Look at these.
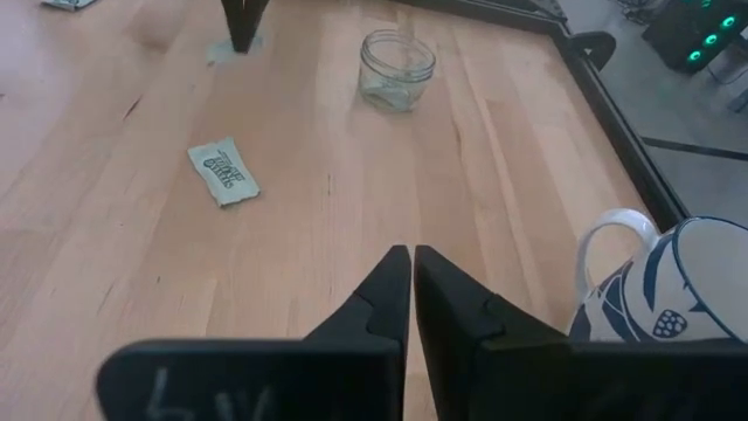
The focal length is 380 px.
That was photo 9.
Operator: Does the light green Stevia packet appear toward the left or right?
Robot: left
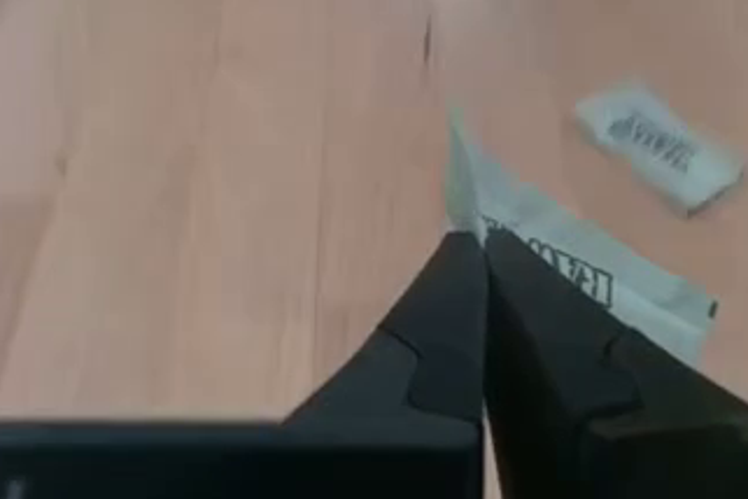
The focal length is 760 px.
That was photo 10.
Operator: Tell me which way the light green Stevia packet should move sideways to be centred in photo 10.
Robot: left
